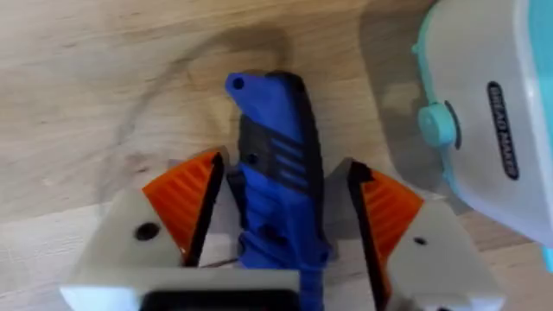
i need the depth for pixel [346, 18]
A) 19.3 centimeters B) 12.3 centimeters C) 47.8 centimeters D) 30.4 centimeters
A)
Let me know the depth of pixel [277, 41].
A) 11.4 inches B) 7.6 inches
B)
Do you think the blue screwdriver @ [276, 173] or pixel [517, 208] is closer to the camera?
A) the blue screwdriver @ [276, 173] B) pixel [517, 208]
B)
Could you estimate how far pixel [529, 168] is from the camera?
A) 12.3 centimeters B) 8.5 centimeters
A)
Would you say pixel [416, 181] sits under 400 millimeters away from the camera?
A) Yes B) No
A)
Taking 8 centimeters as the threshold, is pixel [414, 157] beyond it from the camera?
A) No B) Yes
B)
